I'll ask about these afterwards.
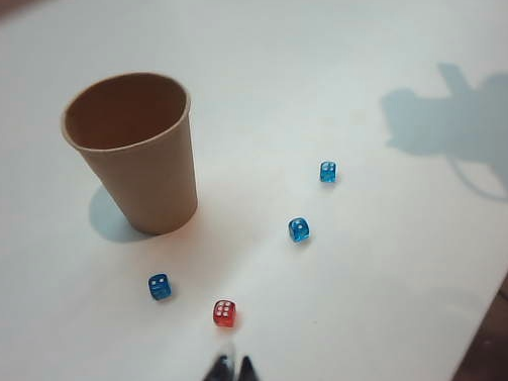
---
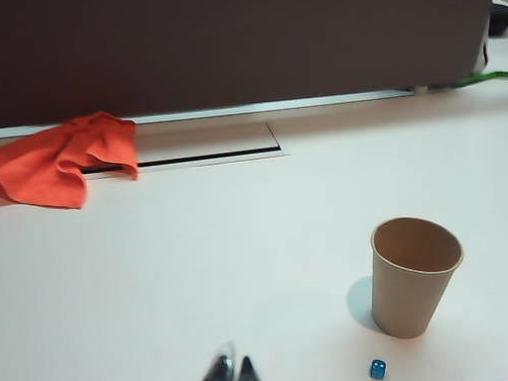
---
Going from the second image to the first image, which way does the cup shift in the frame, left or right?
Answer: Left.
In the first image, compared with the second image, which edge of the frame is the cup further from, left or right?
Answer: Right.
